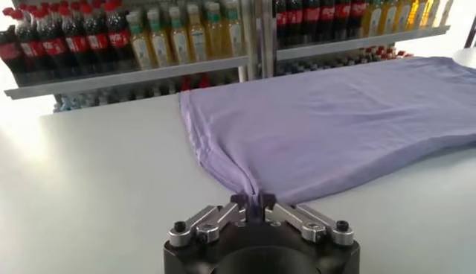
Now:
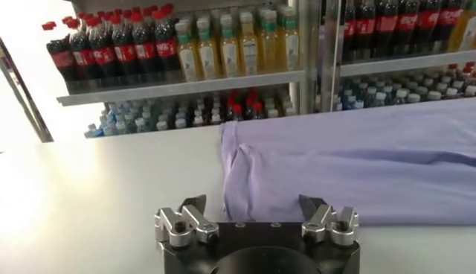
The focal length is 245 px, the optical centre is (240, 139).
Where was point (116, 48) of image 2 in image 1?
[67, 38]
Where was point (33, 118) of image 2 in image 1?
out of view
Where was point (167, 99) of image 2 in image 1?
[123, 89]
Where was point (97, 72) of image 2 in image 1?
[48, 63]
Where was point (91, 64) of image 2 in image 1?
[41, 55]
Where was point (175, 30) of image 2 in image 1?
[126, 21]
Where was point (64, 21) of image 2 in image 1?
[6, 12]
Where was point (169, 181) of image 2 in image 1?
[139, 130]
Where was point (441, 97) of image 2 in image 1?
hidden
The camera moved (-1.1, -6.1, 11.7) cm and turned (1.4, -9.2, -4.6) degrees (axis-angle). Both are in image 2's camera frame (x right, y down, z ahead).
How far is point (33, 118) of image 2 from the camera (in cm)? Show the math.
Match in image 1: out of view, so can't triangulate
Estimated depth ≈ 80.6 cm
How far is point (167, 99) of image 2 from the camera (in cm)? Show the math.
Match in image 1: (123, 89)
Lens distortion: small
Corrected for the turn = (123, 89) rotated by (-1.4, 9.2, 4.6) degrees = (172, 91)
Disparity in y = 91 − 99 = -8 px, too small to triangulate
Estimated depth ≈ 113.9 cm
